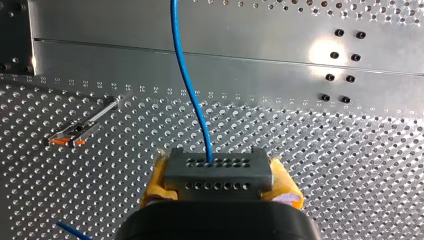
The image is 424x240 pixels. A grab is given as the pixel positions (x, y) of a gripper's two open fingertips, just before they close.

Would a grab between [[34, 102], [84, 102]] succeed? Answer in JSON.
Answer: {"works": false, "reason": "misses"}

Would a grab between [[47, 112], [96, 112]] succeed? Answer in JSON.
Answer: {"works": false, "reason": "misses"}

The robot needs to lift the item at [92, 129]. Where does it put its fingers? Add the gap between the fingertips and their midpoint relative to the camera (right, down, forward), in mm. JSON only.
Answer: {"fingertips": [[72, 120], [76, 146]], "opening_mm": 29, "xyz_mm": [-144, 6, 315]}

